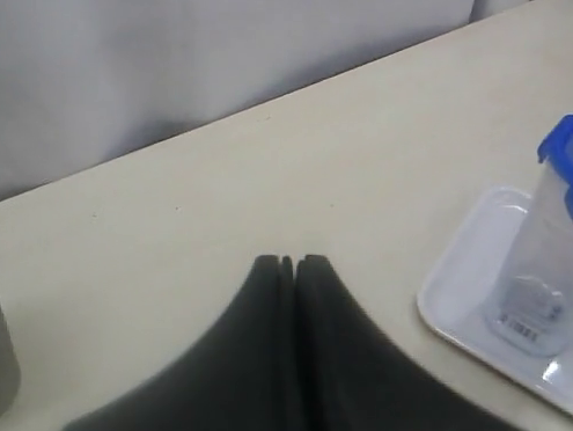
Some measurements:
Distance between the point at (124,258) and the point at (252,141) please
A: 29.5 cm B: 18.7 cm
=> B
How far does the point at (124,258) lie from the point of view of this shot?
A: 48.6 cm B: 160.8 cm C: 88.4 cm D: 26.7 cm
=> A
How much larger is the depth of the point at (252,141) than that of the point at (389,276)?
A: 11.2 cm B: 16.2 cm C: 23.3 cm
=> A
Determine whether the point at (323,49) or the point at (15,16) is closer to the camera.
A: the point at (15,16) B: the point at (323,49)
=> A
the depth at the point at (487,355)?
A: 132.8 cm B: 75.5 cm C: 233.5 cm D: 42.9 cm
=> D
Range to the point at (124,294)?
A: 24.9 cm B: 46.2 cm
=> B
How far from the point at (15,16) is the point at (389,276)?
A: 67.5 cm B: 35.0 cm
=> B
